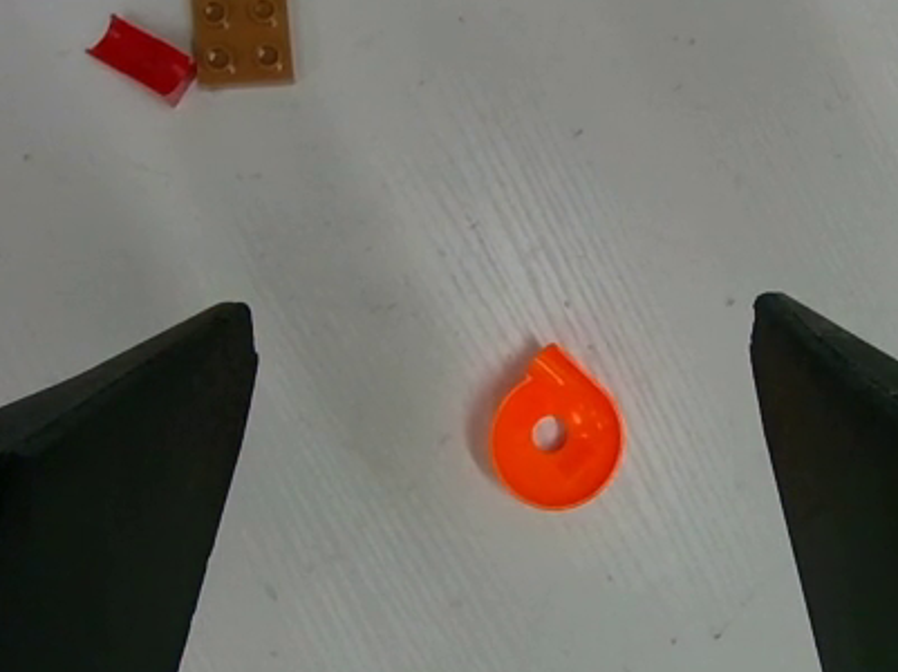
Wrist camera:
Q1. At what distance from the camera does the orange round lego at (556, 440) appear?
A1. Roughly 12.3 inches from the viewpoint.

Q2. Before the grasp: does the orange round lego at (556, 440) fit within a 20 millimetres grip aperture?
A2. No

